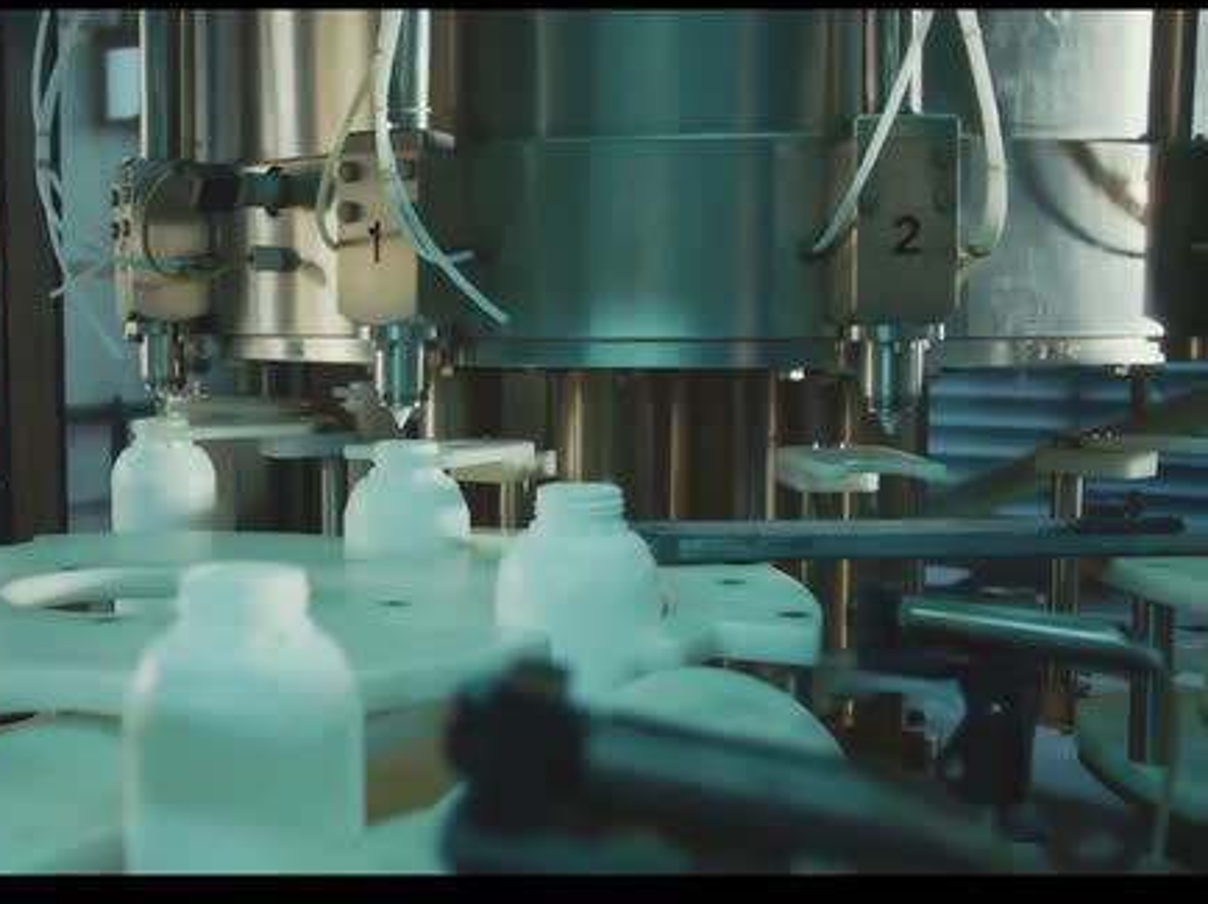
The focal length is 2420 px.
the white plastic bottle seen at (243, 732) width: 0.08 meters
direct distance the white plastic tube seen at (54, 182)–the metal pipe seen at (1061, 604): 0.62 meters
estimated width of the filling nozzle seen at (892, 371): 0.03 meters
the filling nozzle seen at (892, 371) long side: 0.05 meters
the filling nozzle seen at (892, 371) to the white plastic bottle seen at (243, 732) straight line: 0.46 meters
